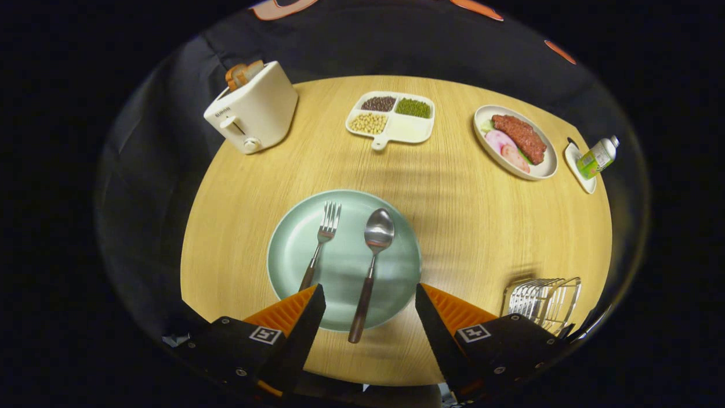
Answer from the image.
Tell me the distance from the viewpoint to the fork at (323, 237). Give it in cm. Roughly is fine. Digits only. Answer: 26
How far does the pale green plate at (296, 251) lie from the point of view of this shot? Give it in cm. Roughly is fine. Digits only. Answer: 26
How far would I have to move to get from the white toaster at (254, 110) to the surface at (519, 140) in a straight line? Give it in cm. Roughly is fine. Digits only. Answer: 48
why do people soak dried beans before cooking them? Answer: so they cook faster and more evenly
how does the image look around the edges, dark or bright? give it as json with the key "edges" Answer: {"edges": "dark"}
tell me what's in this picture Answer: a gripper reaches over a wooden table set with a plate holding a fork and spoon, along with a toaster, a divided dish of beans, a plate of meat, a small bottle and a wire rack.
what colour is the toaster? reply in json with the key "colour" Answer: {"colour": "white"}
